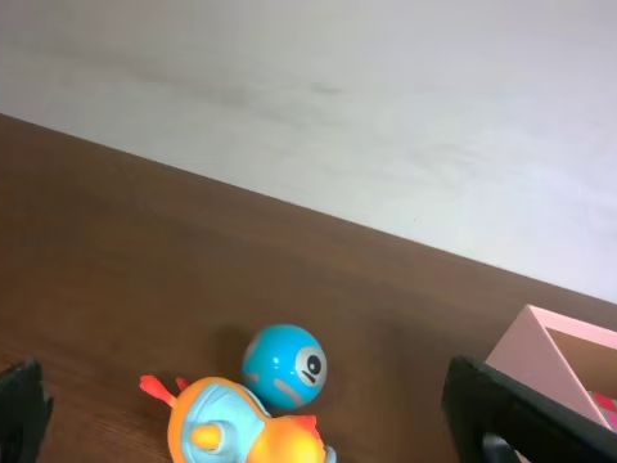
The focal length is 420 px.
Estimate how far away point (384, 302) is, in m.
0.457
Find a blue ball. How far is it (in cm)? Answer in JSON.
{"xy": [284, 359], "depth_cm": 27.6}
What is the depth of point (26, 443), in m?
0.086
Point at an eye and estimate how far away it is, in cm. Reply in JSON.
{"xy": [310, 360], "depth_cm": 27.8}
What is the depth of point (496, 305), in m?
0.510
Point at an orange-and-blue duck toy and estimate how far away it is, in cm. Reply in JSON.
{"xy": [225, 431], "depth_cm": 22.2}
